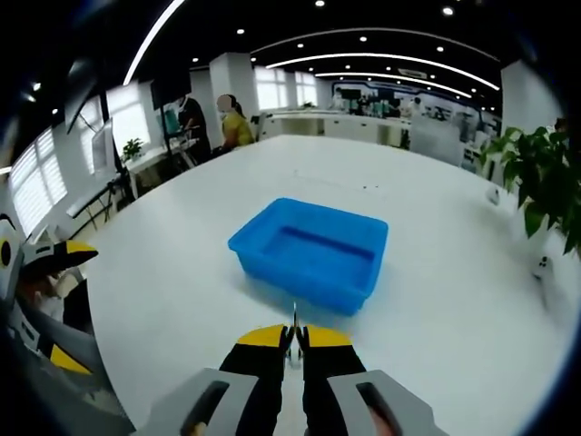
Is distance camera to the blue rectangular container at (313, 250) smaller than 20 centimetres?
No.
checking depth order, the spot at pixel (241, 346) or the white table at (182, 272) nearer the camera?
The spot at pixel (241, 346).
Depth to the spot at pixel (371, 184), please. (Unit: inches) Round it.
17 inches.
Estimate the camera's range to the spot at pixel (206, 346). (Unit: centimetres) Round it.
16 centimetres.
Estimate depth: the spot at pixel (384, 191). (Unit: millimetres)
411 millimetres.
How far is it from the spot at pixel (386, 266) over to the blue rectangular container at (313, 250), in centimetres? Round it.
11 centimetres.
